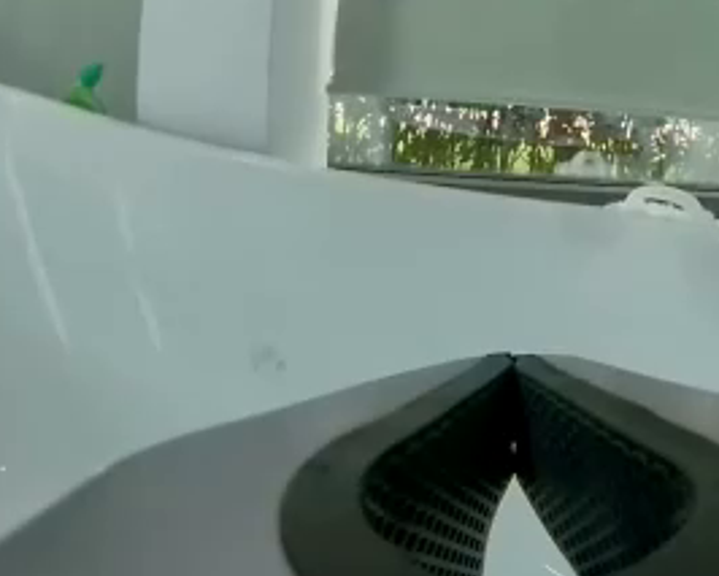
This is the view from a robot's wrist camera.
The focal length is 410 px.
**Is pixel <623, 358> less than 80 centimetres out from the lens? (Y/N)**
Y

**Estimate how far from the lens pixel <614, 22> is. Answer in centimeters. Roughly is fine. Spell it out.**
forty-one centimetres

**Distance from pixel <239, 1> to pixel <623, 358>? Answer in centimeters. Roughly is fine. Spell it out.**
fifty-six centimetres

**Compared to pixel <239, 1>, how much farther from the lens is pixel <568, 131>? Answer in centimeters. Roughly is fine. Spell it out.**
twenty-three centimetres

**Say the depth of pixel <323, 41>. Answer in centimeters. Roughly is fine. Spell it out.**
fifty-five centimetres

